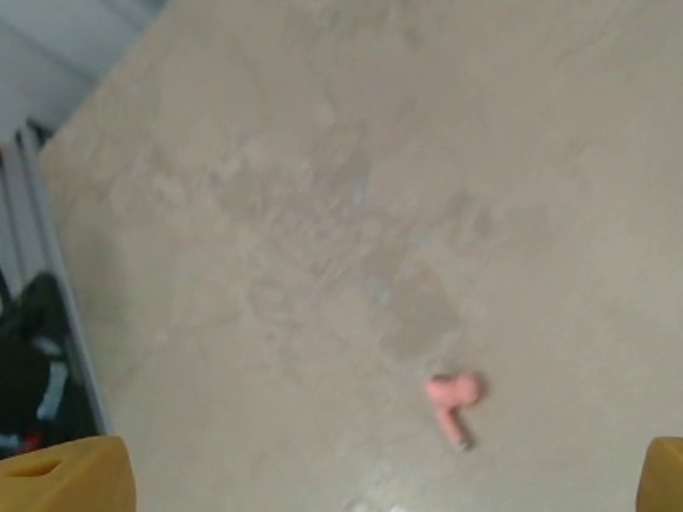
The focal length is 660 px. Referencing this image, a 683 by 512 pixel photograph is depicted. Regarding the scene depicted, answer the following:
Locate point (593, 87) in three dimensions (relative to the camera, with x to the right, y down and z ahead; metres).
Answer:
(0.120, -0.080, 0.300)

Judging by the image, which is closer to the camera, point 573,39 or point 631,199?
point 631,199

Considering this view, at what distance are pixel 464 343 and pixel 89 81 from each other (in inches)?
21.12

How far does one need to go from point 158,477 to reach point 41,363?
119 millimetres

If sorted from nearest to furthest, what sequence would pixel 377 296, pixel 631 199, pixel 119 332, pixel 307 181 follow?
pixel 631 199, pixel 377 296, pixel 307 181, pixel 119 332

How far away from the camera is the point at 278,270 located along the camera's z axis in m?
0.38

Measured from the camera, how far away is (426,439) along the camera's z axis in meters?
0.29

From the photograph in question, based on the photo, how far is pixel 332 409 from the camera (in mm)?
327

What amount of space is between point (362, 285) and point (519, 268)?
0.283 feet

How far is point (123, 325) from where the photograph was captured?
45.5cm

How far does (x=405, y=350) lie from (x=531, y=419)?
71mm

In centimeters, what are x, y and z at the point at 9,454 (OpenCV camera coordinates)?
(-21.8, 13.0, 44.9)

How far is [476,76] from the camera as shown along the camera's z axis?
13.65 inches

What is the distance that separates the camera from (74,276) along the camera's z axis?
1.686ft

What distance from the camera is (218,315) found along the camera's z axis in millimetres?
400

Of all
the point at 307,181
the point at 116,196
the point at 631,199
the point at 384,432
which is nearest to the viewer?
the point at 631,199

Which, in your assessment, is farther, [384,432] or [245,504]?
[245,504]

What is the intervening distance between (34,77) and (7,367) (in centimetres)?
35.0

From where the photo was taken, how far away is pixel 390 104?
1.239ft

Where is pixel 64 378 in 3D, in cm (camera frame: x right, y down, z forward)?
(-18.3, 8.1, 44.9)

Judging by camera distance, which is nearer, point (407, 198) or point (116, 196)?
point (407, 198)

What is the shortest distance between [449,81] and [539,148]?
2.99 inches

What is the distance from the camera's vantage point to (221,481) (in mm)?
353
